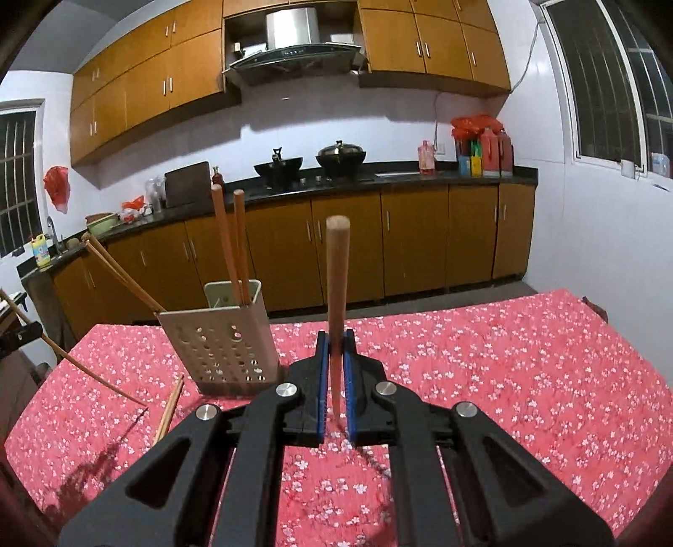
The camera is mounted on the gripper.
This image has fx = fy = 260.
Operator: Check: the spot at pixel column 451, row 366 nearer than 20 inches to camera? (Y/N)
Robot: Y.
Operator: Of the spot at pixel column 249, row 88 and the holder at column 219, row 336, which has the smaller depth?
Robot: The holder at column 219, row 336 is the nearer one.
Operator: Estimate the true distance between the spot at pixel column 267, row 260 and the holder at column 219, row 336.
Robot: Looks like 123.4 centimeters.
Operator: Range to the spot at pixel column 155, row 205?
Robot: I'd estimate 169.6 centimeters.
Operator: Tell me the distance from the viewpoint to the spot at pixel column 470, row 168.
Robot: About 164.8 centimeters from the camera.
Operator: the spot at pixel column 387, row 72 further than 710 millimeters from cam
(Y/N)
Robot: Y.
